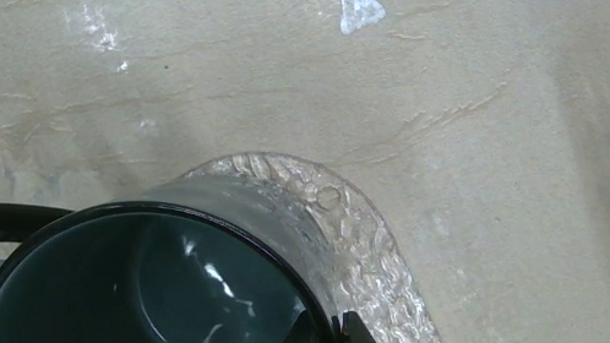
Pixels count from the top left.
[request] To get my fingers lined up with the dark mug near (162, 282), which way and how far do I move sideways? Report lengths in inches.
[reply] That's 2.5 inches to the left.
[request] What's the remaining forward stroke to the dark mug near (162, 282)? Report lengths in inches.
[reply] 1.5 inches ahead.
